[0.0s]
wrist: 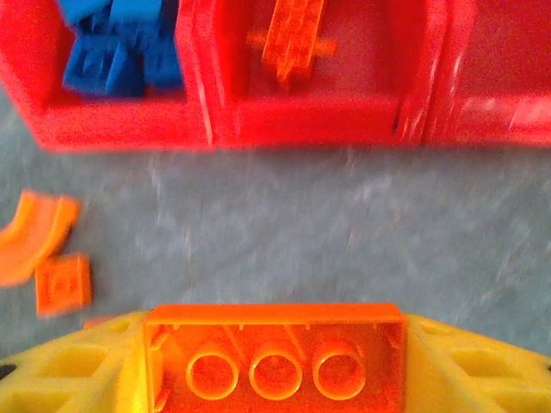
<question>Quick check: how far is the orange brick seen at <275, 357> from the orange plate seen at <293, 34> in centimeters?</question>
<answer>approximately 20.2 cm</answer>
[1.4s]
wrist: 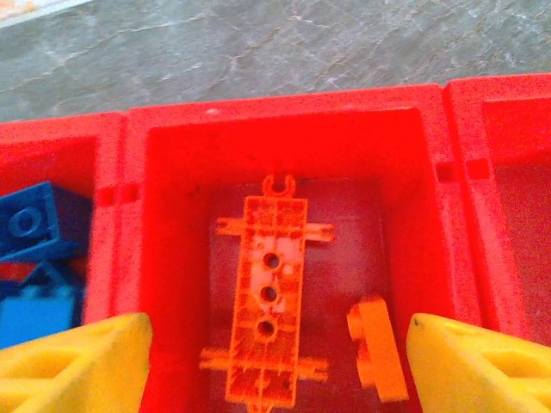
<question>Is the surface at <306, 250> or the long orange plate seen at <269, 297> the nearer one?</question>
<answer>the long orange plate seen at <269, 297></answer>
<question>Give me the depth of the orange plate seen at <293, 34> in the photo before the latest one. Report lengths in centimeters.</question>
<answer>approximately 21.9 cm</answer>
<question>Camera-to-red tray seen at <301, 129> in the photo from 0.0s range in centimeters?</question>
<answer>approximately 19.5 cm</answer>
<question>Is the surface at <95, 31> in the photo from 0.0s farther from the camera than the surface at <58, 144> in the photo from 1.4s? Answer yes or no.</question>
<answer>yes</answer>
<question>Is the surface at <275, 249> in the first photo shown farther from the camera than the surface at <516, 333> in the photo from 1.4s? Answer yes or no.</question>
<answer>yes</answer>
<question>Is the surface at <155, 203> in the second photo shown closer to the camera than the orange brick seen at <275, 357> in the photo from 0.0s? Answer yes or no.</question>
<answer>no</answer>
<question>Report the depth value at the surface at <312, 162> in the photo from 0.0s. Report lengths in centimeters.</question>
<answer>approximately 22.7 cm</answer>
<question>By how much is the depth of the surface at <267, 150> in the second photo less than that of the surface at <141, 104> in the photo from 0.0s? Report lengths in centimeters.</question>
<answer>5.2 cm</answer>
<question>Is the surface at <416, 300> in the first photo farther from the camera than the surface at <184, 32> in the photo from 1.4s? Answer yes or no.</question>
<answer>no</answer>
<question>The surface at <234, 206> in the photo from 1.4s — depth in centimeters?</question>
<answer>approximately 19.5 cm</answer>
